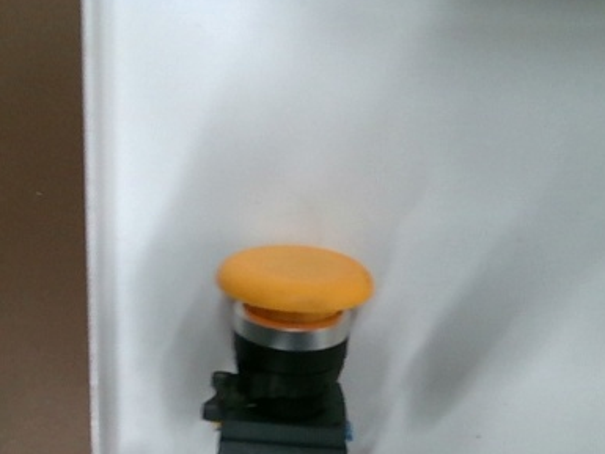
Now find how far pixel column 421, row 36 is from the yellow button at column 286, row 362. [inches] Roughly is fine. 4 inches
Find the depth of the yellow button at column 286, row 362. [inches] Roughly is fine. 7 inches
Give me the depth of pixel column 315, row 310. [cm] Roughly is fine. 18 centimetres
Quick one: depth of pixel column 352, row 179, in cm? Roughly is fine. 19 centimetres
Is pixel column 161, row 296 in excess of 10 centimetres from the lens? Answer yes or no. yes
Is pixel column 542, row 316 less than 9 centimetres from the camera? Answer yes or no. no
